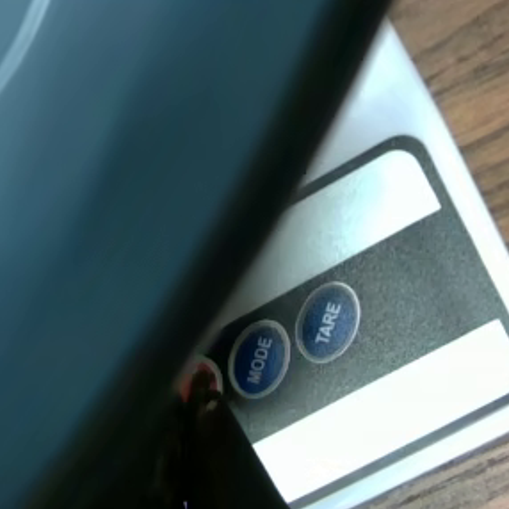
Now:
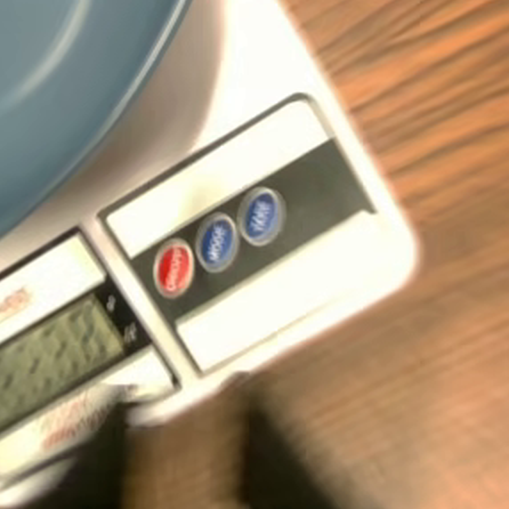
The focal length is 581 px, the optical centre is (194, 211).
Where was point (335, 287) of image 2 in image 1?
[434, 422]
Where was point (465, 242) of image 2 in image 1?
out of view
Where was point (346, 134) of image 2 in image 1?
[473, 201]
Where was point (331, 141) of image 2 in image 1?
[445, 212]
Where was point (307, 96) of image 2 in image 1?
[413, 142]
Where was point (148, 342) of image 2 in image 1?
hidden
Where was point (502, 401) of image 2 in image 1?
out of view
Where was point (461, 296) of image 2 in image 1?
out of view
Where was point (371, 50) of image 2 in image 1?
[500, 55]
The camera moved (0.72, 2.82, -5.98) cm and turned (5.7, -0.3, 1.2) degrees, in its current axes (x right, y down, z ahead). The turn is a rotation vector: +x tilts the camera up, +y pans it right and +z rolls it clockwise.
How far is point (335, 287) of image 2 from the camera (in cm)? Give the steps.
Match in image 1: (434, 422)
Lens distortion: small
With the camera's turn undone = (434, 422) rotated by (-5.7, 0.3, -1.2) degrees = (453, 485)
Parallax in y = 485 − 287 = 198 px
Pixels from centre = 485 − 211 = 274 px
Depth = (focal length × move down − pixels from centre × move ahead) ÷ parallax = (581 × 2.82 − 274 × (-5.98)) ÷ 198 = (1638.42 − (-1638.52)) ÷ 198 = 3276.94 ÷ 198 = 16.6 cm
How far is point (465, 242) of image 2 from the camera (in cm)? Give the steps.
Match in image 1: out of view, so can't triangulate
Depth by eye ≈ 17.6 cm
